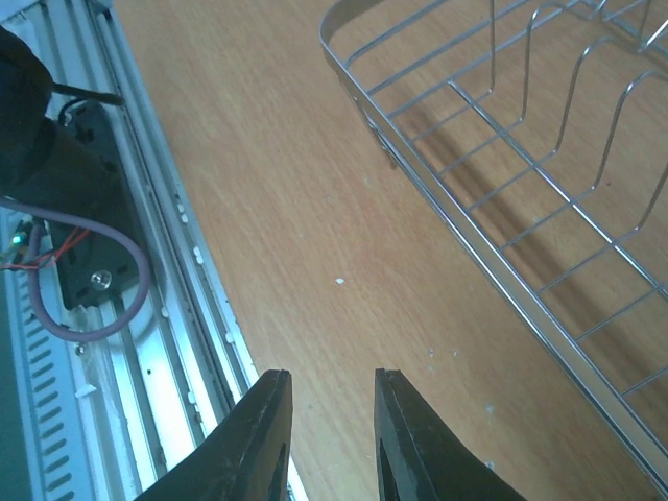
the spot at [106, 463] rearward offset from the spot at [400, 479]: 7.3 inches
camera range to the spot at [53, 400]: 11.1 inches
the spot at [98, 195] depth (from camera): 12.4 inches
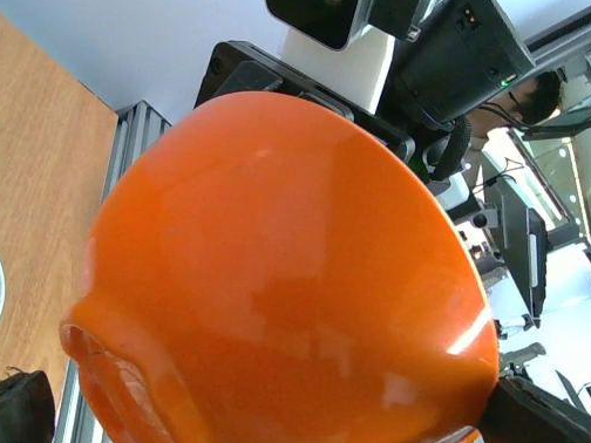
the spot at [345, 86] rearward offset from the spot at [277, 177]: 4.5 inches
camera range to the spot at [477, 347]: 3.6 inches
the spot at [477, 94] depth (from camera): 9.8 inches
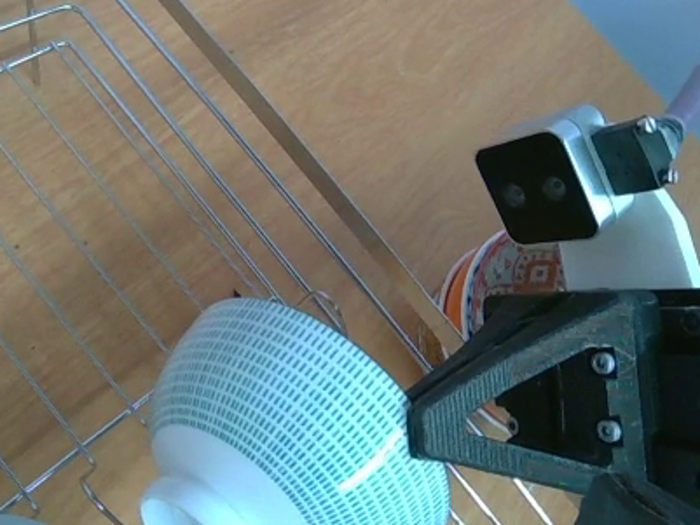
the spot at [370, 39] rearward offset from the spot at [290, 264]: 4.1 inches
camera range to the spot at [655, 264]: 9.8 inches
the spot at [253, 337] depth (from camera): 8.2 inches
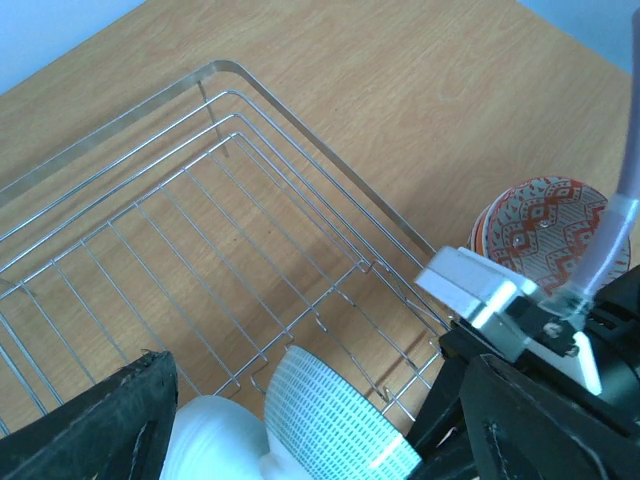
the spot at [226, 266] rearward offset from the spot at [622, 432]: 9.7 inches
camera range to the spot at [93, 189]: 16.2 inches
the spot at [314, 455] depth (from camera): 6.7 inches
